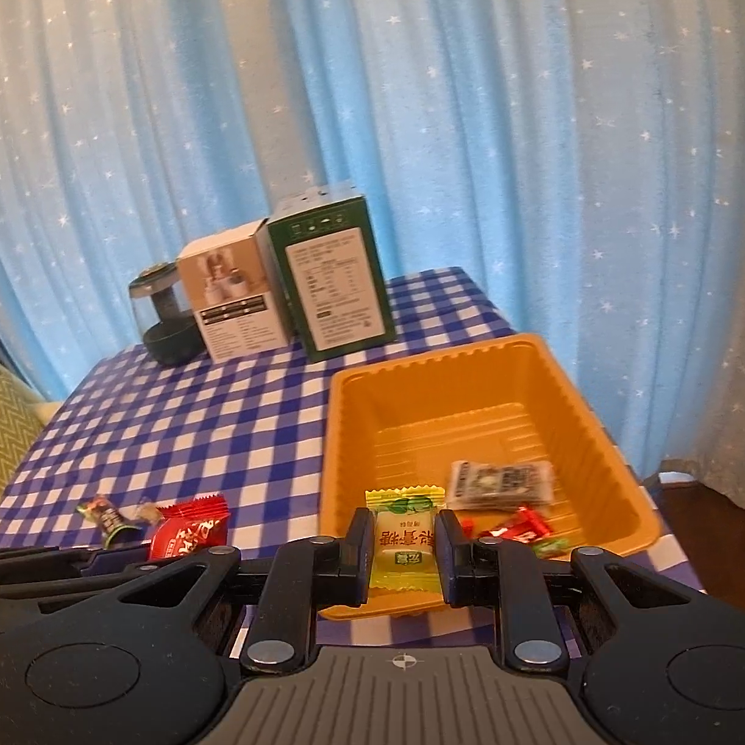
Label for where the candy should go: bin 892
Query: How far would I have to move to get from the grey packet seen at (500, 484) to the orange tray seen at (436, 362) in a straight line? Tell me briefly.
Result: Roughly 151 mm.
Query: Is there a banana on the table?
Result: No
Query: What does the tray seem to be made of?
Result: Plastic
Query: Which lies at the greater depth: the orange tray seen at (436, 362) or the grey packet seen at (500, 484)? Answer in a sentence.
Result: It's the orange tray.
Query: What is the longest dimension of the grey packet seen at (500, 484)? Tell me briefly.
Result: Around 86 mm long.
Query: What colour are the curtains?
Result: Light blue and whitish
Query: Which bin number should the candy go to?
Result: 892
